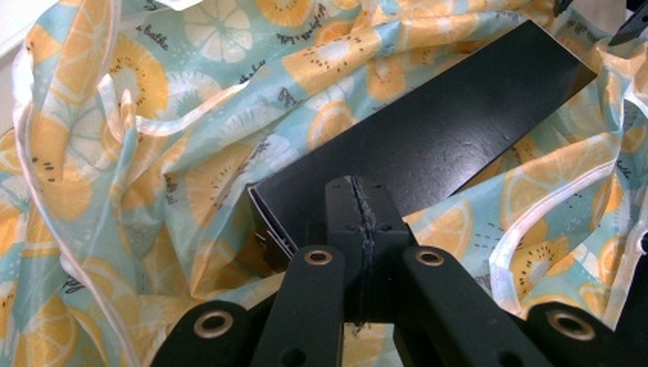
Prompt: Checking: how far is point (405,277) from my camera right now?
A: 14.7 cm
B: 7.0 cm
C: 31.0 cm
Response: B

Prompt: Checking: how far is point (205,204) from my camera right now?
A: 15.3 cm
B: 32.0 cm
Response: A

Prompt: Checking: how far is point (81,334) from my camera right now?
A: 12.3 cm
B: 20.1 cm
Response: A

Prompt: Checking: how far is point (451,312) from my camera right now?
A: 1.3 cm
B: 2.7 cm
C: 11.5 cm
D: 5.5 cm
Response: D

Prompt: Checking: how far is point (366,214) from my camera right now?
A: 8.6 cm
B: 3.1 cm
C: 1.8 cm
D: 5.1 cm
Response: A

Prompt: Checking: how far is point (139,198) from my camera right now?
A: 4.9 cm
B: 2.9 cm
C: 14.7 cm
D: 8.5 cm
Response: C

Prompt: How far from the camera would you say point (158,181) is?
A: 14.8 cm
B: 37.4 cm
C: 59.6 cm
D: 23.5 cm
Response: A

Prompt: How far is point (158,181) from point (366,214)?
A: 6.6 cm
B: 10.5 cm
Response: B

